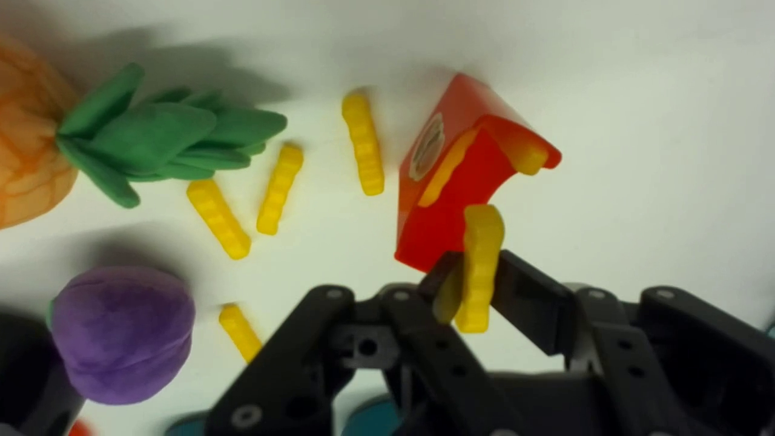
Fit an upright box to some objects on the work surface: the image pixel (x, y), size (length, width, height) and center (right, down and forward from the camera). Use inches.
- teal object: [177, 132]; [3.0, 1.5, 2.2]; [-3.4, -1.4, 7.4] in

